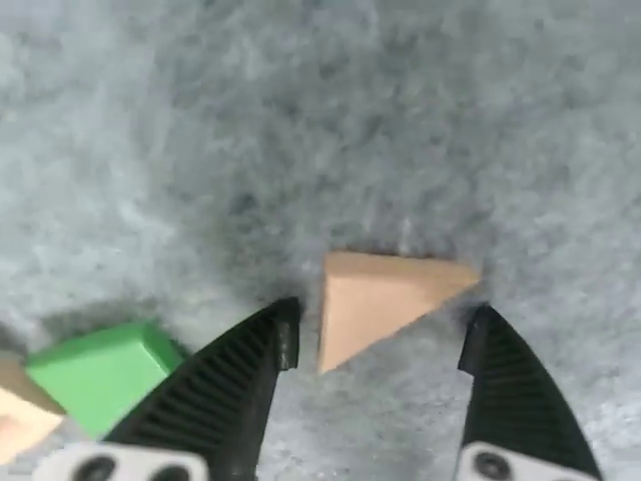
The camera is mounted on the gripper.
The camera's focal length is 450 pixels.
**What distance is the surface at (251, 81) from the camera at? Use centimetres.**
8.4

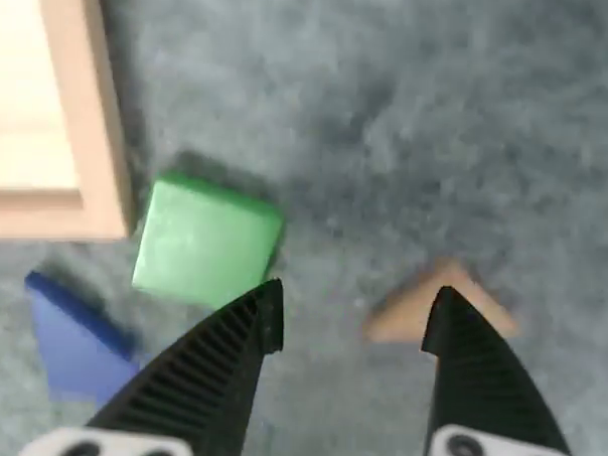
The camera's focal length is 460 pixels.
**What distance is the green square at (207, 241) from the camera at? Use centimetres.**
12.6

